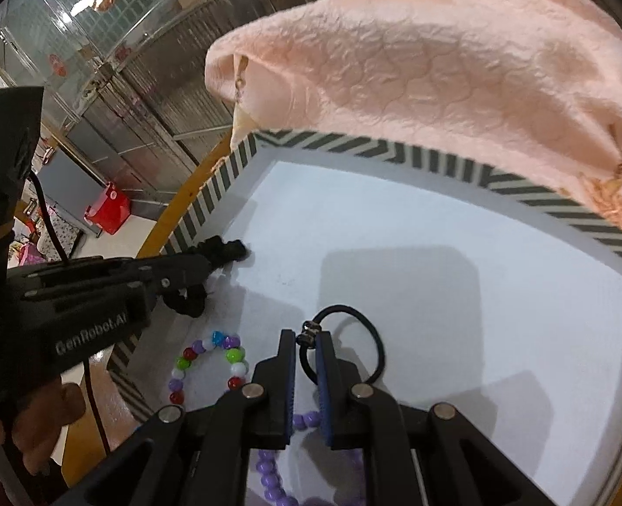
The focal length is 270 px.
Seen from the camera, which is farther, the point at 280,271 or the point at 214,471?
the point at 280,271

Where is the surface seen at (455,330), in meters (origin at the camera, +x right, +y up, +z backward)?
(0.077, -0.040, -0.122)

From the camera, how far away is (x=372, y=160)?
171 millimetres

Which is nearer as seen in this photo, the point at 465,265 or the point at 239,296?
the point at 465,265

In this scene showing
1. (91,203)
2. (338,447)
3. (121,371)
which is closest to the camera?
(338,447)

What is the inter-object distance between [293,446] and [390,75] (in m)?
0.26

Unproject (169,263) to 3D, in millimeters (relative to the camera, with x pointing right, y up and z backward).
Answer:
(-79, -5, -135)

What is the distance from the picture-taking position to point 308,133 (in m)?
0.18

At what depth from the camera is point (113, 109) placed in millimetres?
885

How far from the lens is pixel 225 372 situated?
151 mm

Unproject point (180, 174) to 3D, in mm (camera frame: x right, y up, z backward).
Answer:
(-704, 440, -1297)

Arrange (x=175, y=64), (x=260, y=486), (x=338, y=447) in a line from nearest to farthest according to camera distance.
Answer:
(x=338, y=447) < (x=260, y=486) < (x=175, y=64)

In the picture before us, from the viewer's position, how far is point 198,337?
17.0 centimetres

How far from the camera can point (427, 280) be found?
0.14 meters

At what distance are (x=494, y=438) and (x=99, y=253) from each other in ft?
9.15

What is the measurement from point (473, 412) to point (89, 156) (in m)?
2.73

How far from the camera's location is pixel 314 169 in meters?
0.21

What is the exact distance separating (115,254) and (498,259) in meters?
2.41

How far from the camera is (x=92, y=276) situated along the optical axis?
12.4 centimetres

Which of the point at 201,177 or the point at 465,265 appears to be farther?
the point at 201,177

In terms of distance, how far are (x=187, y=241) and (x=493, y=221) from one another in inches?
8.45

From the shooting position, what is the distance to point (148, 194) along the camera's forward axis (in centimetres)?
180.6

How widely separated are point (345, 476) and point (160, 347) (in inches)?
6.26
